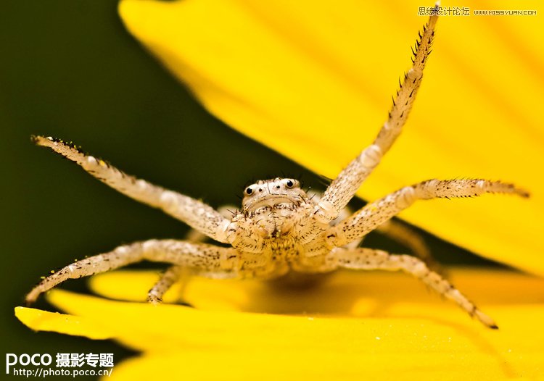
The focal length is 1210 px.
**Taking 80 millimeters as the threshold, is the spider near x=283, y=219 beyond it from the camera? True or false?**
false

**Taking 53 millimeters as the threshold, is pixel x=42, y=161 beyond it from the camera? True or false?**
false

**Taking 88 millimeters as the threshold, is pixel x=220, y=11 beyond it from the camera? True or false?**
false

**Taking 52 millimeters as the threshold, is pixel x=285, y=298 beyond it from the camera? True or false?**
false

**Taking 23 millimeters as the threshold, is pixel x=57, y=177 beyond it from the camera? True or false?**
true

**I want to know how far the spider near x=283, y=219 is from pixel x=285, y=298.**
2 millimeters

